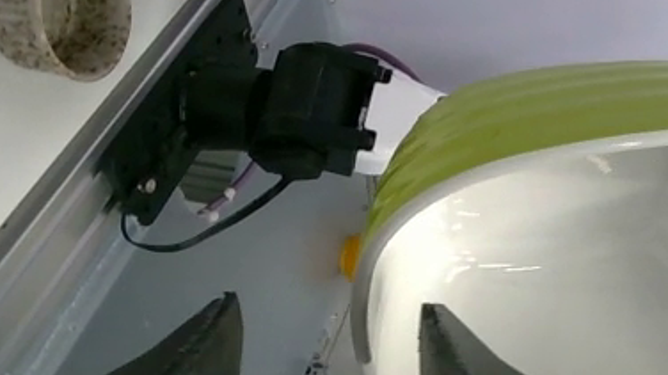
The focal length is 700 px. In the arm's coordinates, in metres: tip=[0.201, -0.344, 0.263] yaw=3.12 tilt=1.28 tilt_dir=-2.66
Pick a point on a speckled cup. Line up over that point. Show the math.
Speckled cup: at (32, 11)
Where the gripper would land: (328, 313)
Error right in the image ≈ 0.153 m, after correcting for the viewing angle (in raw pixels, the point is left of the landing spot)
Error up in the image ≈ 0.042 m
Image right, in the arm's axes = (cos(yaw), sin(yaw)) = (cos(3.12), sin(3.12)) = (-1.000, 0.022)
Image up, in the arm's axes = (-sin(yaw), cos(yaw)) = (-0.022, -1.000)
Move = error right × image right + error up × image up = 0.153 × (-1.000, 0.022) + 0.042 × (-0.022, -1.000) = (-0.154, -0.039) m
Goal = tip + move = (0.201, -0.344) + (-0.154, -0.039) = (0.047, -0.383) m
Distance to move = √((-0.154)² + (-0.039)²) = 0.159 m
Lined up before the move (within 0.02 m)? 0.159 ≥ 0.02, so no
